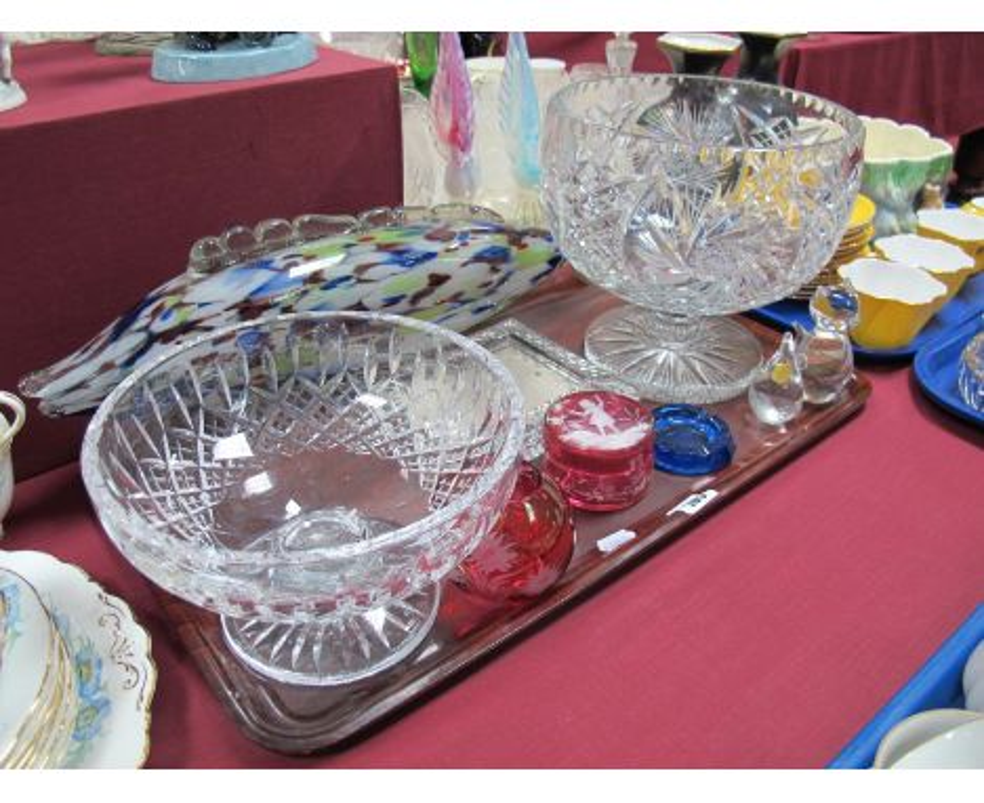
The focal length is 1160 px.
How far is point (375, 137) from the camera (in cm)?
85.9
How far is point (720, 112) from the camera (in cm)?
96.0
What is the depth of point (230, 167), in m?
0.781
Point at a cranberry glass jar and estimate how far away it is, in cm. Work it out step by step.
Pixel: (524, 543)
Endpoints: (490, 595), (556, 488)
Apparent span = √((556 - 490)² + (595 - 488)²) = 126 px
Physical span ≈ 7.0 cm
Depth = focal length × physical span / apparent span = 1160 × 7.0 / 126 = 64.4 cm
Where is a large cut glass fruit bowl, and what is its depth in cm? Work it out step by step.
Pixel: (310, 482)
Endpoints: (95, 503), (516, 457)
Apparent span = √((516 - 95)² + (503 - 457)²) = 424 px
Physical span ≈ 25.2 cm
Depth = focal length × physical span / apparent span = 1160 × 25.2 / 424 = 68.9 cm
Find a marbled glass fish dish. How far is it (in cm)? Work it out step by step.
Pixel: (312, 280)
Endpoints: (22, 381), (547, 234)
Apparent span = √((547 - 22)² + (381 - 234)²) = 545 px
Physical span ≈ 35.2 cm
Depth = focal length × physical span / apparent span = 1160 × 35.2 / 545 = 74.9 cm
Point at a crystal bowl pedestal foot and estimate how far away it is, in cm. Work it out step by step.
Pixel: (335, 642)
Endpoints: (236, 656), (432, 625)
Apparent span = √((432 - 236)² + (656 - 625)²) = 198 px
Physical span ≈ 10.6 cm
Depth = focal length × physical span / apparent span = 1160 × 10.6 / 198 = 62.1 cm
